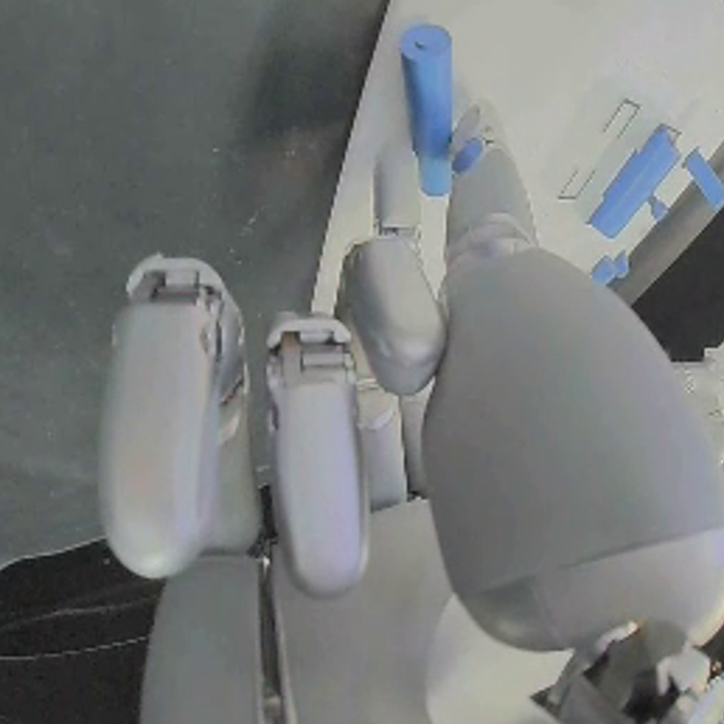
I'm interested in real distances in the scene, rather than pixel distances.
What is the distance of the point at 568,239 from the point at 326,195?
0.618 feet

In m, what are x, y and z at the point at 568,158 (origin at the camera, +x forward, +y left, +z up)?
(0.150, -0.096, 0.077)

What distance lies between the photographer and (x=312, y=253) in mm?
156

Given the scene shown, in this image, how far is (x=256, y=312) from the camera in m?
0.17

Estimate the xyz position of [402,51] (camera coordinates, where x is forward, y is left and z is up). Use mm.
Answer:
(85, -8, 64)

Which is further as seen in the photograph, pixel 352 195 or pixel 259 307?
pixel 259 307

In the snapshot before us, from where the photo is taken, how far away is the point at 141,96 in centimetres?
8.1

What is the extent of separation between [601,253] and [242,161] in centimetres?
30.3

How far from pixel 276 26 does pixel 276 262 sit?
3.13 inches

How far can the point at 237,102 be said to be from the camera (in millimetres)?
93

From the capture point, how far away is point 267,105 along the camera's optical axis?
0.319ft

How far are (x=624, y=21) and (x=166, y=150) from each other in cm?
17.0

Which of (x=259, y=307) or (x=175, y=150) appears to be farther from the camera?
(x=259, y=307)

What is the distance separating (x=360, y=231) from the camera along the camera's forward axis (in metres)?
0.15

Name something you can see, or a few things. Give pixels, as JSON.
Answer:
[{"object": "small blue peg", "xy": [427, 105]}]

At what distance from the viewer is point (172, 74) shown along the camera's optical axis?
0.08 m

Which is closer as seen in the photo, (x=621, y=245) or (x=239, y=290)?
(x=239, y=290)

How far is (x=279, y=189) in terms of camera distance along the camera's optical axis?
123mm
